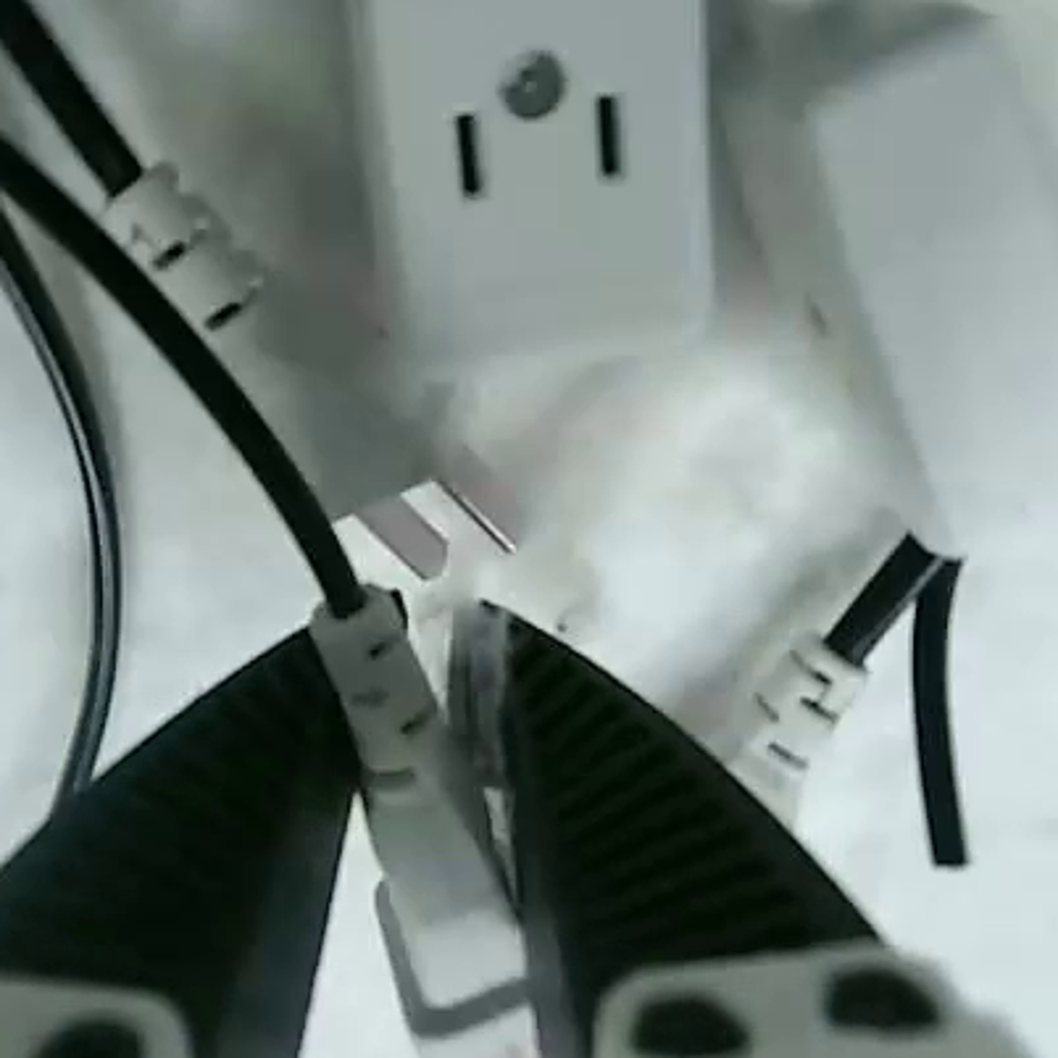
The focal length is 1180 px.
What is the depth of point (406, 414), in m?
0.13
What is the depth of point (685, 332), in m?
0.11
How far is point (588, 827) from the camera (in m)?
0.10
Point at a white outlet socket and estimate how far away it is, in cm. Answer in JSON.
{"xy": [540, 114], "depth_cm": 10.2}
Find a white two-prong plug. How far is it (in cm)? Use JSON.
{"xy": [422, 838], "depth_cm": 11.8}
